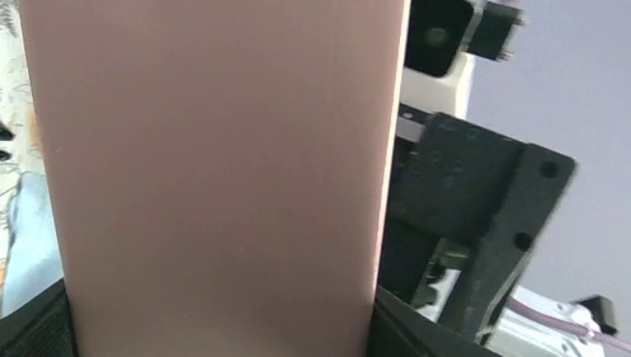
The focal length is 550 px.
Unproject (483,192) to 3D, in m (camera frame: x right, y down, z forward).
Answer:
(0.070, 0.006, 0.245)

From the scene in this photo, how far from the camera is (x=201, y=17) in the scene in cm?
9.5

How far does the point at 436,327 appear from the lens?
0.11 meters

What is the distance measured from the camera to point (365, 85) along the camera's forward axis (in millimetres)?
103

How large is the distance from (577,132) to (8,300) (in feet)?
2.28

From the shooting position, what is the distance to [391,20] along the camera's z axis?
98mm

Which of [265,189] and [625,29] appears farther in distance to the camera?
[625,29]

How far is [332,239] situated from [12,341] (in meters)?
0.06

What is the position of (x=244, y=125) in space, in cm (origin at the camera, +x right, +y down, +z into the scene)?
(-1.4, -1.0, 10.4)

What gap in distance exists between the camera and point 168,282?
0.11 metres

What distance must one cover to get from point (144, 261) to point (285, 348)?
0.04 metres

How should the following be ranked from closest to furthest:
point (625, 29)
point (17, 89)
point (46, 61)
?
point (46, 61)
point (17, 89)
point (625, 29)

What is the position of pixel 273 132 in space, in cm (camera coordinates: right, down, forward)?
(-0.8, -0.9, 10.5)

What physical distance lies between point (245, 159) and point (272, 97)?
13 mm

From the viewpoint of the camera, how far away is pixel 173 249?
0.366ft

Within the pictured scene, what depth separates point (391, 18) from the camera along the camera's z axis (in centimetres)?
9.8

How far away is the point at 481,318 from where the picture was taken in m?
0.20

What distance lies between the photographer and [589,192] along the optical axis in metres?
0.79

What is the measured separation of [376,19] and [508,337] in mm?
383

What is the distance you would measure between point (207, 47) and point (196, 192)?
28 mm

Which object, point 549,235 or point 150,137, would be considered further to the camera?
point 549,235

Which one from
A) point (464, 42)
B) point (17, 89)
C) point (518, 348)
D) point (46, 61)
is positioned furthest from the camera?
point (518, 348)

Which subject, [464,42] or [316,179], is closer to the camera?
[316,179]
